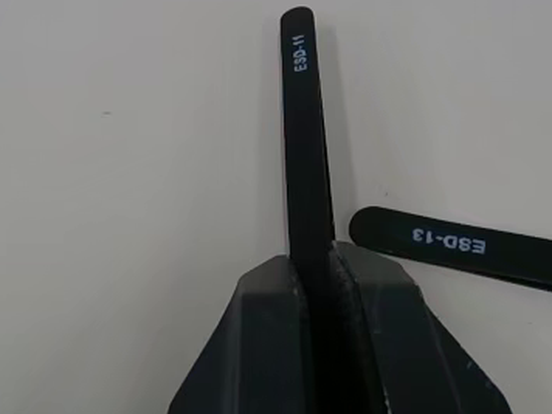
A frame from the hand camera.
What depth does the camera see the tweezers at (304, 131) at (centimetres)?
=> 11.1 cm.
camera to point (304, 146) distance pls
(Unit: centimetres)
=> I'd estimate 10.9 cm.
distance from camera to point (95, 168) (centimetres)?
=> Its depth is about 10.7 cm.
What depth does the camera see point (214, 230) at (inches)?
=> Point (214, 230) sits about 3.9 in away.
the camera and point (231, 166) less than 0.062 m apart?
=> no
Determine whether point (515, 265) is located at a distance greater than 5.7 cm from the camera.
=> yes
